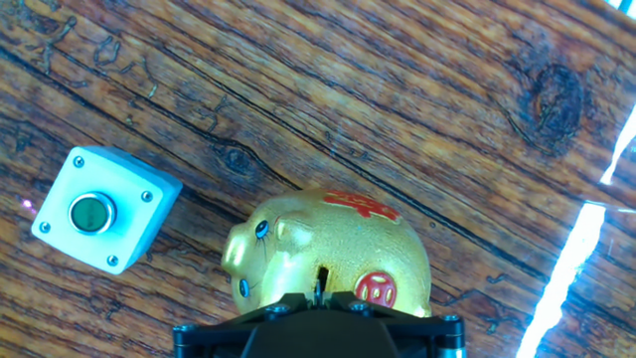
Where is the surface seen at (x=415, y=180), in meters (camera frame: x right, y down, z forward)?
(0.088, -0.005, 0.422)

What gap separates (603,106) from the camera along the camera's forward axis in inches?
17.15

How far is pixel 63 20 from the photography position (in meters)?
0.38

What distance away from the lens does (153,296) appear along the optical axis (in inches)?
15.98

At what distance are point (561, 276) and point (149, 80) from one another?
430mm

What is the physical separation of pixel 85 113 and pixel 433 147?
31.0 cm

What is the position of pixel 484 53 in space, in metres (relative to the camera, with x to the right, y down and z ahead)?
(0.151, -0.123, 0.418)

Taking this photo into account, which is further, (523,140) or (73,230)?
(523,140)

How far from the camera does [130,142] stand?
392mm

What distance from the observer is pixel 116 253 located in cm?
32.7

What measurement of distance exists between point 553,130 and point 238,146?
0.30m

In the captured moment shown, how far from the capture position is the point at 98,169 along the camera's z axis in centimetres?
32.0

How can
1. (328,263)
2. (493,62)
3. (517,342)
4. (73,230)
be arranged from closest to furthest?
(328,263)
(73,230)
(493,62)
(517,342)

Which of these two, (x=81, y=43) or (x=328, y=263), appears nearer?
(x=328, y=263)

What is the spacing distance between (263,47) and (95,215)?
19.6cm

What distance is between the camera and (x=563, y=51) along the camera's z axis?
42.6 centimetres

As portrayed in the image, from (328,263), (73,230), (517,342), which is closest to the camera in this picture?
(328,263)

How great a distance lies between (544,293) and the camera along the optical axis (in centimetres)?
44.6

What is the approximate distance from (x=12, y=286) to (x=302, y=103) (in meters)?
0.30

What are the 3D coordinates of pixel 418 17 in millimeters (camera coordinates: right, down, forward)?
(88, -152, 409)

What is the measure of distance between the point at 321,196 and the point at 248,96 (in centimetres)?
12.5

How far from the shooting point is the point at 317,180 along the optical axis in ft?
1.35

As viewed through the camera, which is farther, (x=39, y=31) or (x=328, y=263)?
(x=39, y=31)
